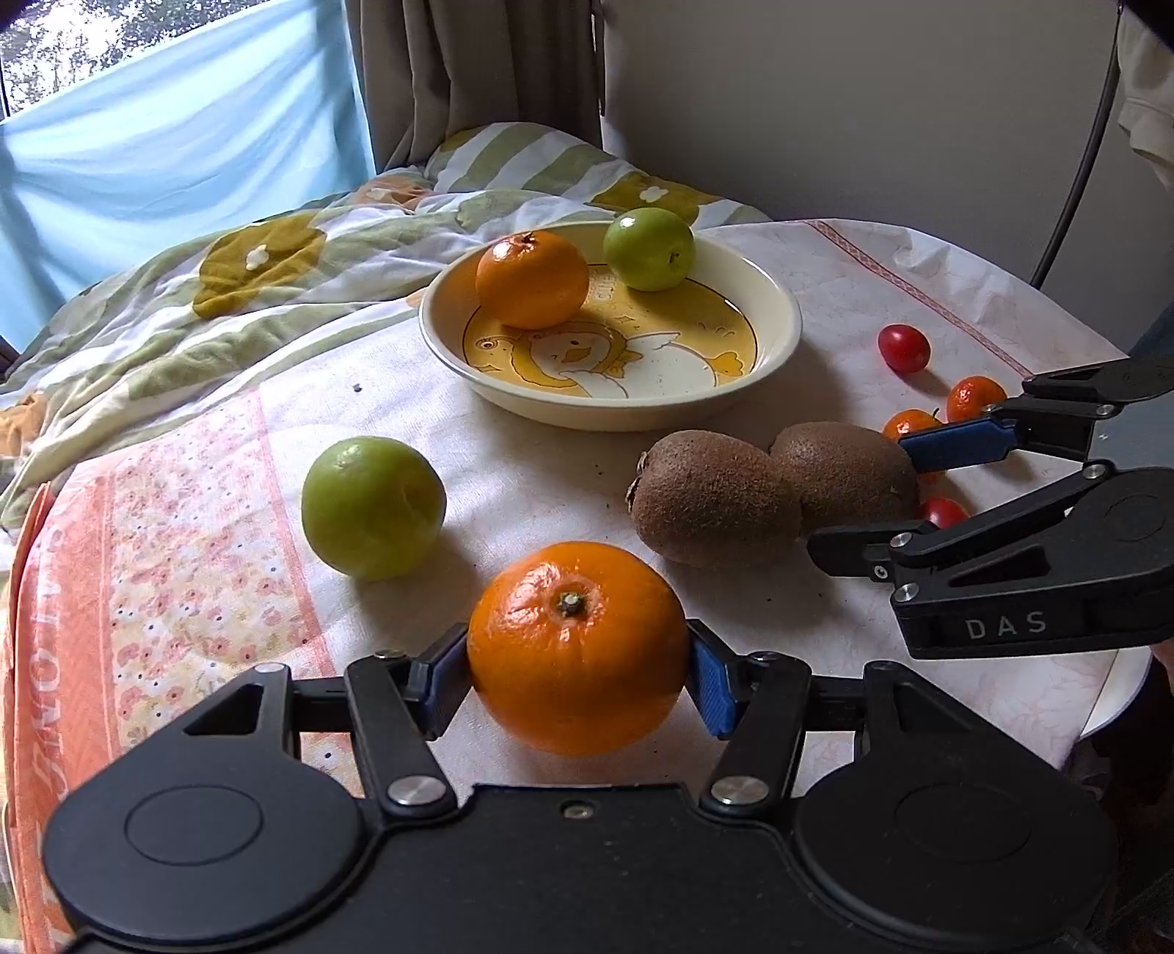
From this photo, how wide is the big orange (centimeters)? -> I'd say 5.2 centimetres.
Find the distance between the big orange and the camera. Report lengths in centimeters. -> Roughly 11.7 centimetres.
